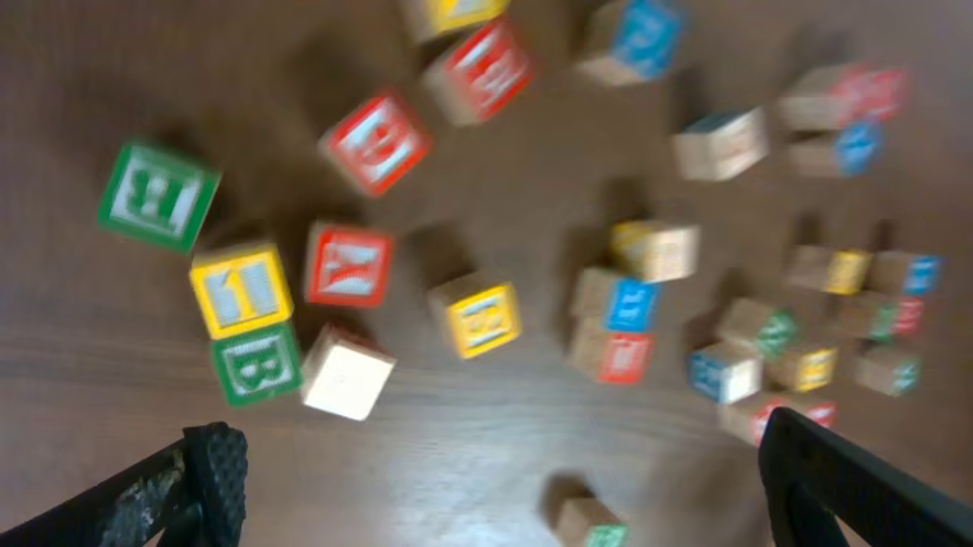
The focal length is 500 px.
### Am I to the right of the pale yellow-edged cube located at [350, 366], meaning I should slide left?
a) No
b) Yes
b

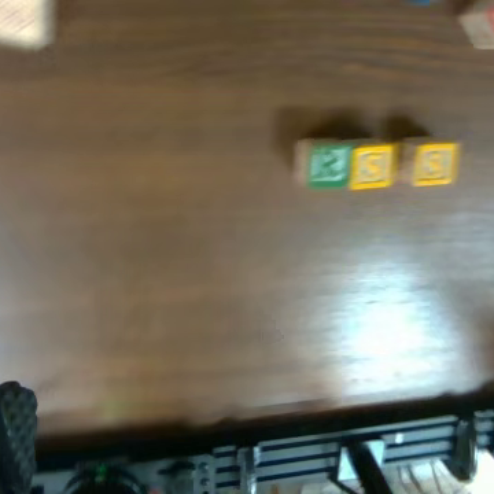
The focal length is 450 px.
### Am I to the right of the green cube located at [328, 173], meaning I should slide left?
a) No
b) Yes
a

